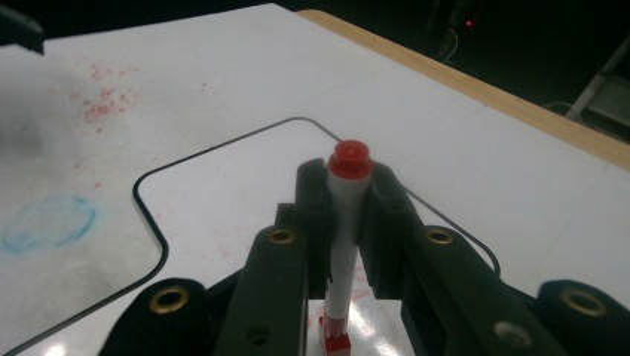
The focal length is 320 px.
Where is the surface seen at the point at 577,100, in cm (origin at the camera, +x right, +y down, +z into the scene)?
(107.8, -31.9, 131.4)

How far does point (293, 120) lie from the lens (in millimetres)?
298

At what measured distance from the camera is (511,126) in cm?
32.6

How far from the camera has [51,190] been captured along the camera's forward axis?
218mm

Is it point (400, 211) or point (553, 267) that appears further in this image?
point (553, 267)

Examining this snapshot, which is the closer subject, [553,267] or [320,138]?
[553,267]

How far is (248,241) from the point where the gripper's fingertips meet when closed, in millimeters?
103

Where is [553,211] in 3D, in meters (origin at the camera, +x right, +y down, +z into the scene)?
(0.181, 0.026, 0.243)

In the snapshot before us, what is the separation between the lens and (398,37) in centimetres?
156.6

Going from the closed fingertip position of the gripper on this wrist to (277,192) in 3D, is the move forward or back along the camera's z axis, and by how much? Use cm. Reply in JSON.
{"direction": "forward", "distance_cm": 11.8}

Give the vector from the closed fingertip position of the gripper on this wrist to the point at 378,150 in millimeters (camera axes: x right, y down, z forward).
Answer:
(46, -30, 168)

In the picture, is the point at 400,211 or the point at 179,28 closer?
the point at 400,211

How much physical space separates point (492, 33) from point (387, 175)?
1.852m

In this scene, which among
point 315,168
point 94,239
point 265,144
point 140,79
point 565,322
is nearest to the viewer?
point 565,322

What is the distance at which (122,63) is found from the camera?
35.6 centimetres

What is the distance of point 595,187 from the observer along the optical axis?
0.881 feet

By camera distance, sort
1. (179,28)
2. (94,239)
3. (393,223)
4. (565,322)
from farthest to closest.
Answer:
(179,28) → (94,239) → (393,223) → (565,322)

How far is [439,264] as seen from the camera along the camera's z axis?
62 millimetres

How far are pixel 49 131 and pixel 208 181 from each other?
150 mm

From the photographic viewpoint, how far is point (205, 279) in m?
0.177

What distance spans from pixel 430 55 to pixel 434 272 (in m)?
1.894

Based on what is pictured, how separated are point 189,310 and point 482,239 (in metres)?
0.213

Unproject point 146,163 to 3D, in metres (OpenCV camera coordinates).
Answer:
(-0.128, -0.011, 0.245)

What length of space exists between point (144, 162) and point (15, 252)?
9.2 centimetres

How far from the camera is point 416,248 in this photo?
6.9 centimetres

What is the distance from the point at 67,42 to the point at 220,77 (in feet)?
0.663

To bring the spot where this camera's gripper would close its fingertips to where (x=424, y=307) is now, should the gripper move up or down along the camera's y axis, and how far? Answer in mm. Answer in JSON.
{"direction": "down", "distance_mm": 20}
